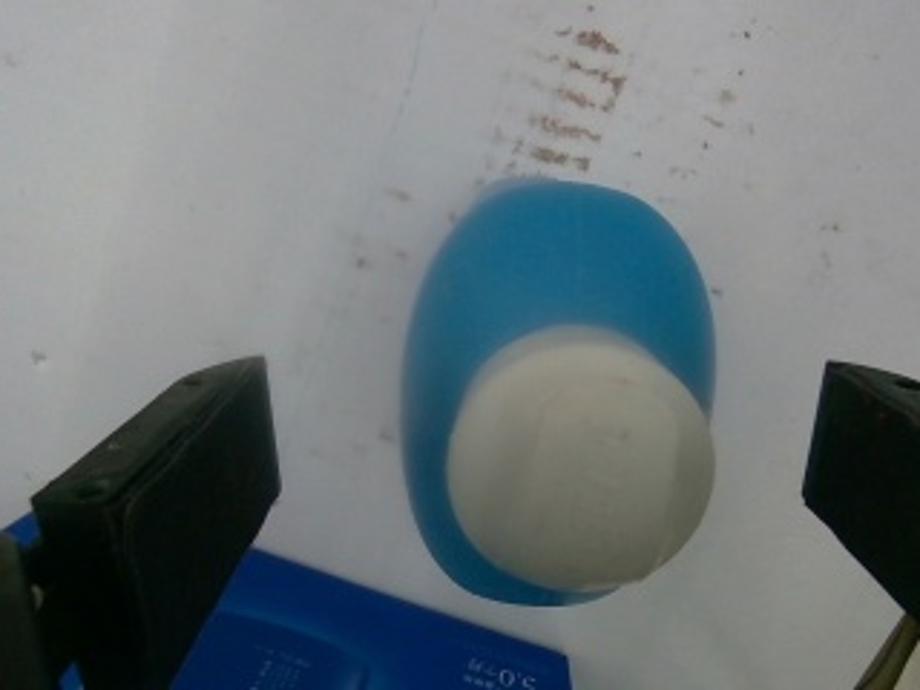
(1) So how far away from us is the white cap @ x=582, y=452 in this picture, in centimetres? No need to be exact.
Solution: 7 centimetres
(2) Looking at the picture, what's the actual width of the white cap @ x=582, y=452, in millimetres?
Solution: 31 millimetres
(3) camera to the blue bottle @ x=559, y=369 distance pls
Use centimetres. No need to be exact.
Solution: 7 centimetres
